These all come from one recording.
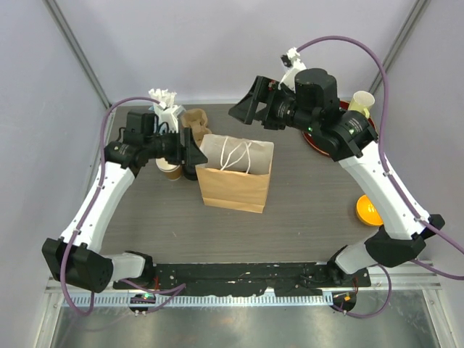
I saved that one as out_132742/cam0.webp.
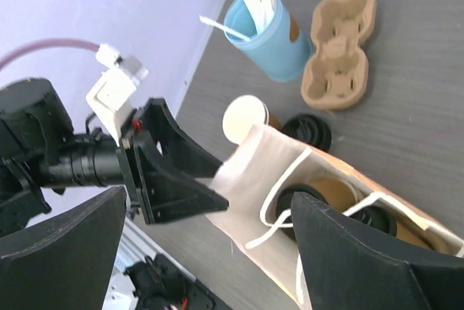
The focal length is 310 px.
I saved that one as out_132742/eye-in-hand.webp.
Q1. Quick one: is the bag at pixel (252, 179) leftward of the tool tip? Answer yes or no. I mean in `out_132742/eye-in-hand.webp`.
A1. no

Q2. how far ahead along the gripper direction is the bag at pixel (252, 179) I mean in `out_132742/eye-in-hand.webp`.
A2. Roughly 5.5 in ahead of the tips.

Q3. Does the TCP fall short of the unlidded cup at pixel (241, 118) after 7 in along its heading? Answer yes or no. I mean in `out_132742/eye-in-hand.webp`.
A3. yes

